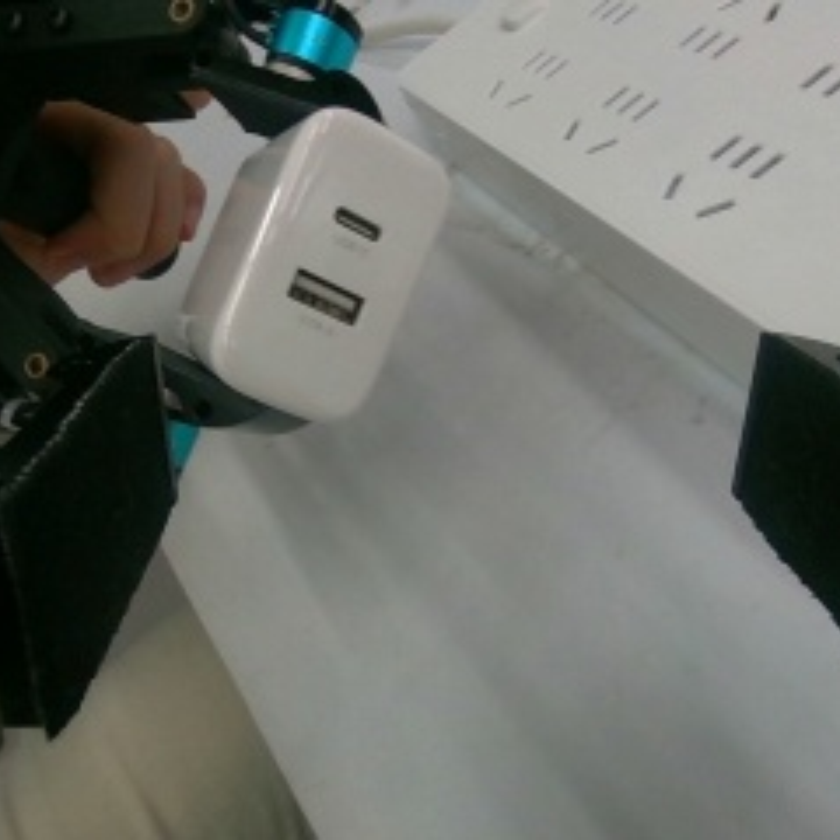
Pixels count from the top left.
(1) How wide is the charger, for grasping purposes, in centimetres?
Solution: 3.6 cm
